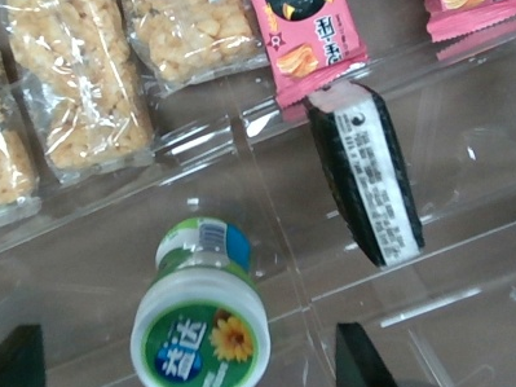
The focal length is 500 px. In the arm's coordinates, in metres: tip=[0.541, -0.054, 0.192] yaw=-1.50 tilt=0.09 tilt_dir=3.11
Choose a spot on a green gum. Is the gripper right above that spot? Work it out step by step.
Green gum: at (201, 328)
Where the gripper would land: (202, 266)
Offset right in the picture: about 0.000 m
Offset up in the picture: about -0.020 m
Picture right, in the arm's axes = (cos(yaw), sin(yaw)) = (cos(-1.50), sin(-1.50)) = (0.071, -0.997)
Picture up, in the arm's axes = (-sin(yaw), cos(yaw)) = (0.997, 0.071)
Move = offset right * picture right + offset up * picture up = 0.000 * (0.071, -0.997) + (-0.020) * (0.997, 0.071) = (-0.020, -0.001) m
Target = tip + move = (0.541, -0.054) + (-0.020, -0.001) = (0.521, -0.055) m
Length of the move = sqrt((-0.020)^2 + (-0.001)^2) = 0.02002 m
Lined up (within 0.02 m)? 0.02002 >= 0.02, so no
